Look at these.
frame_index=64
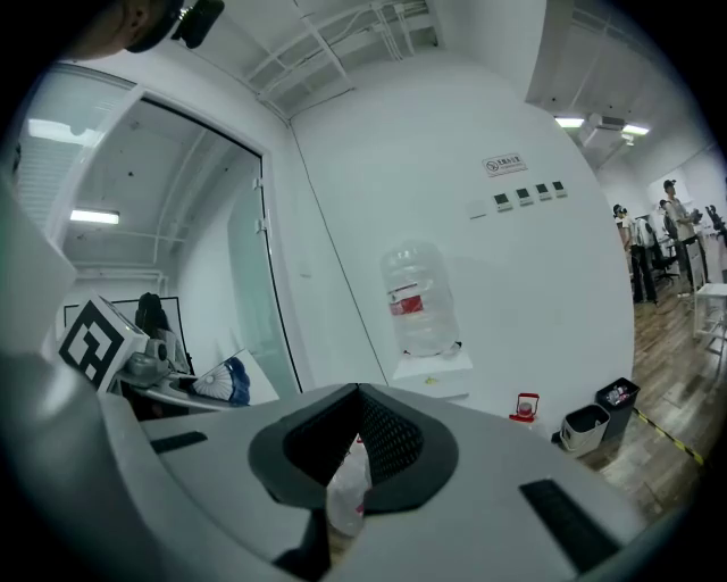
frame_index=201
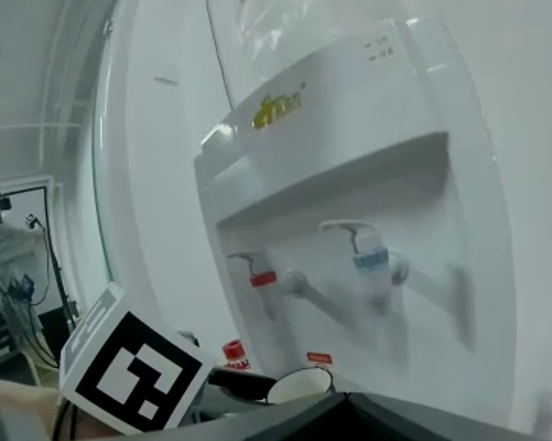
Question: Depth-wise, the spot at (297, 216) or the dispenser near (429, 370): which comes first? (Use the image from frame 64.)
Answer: the dispenser near (429, 370)

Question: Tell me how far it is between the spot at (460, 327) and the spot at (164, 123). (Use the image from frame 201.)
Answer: about 37.1 in

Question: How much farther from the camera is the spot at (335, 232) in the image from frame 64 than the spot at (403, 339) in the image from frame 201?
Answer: 33.1 in

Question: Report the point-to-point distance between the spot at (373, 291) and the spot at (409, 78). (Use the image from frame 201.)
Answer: about 5.7 in

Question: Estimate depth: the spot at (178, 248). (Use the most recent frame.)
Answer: about 28.2 in

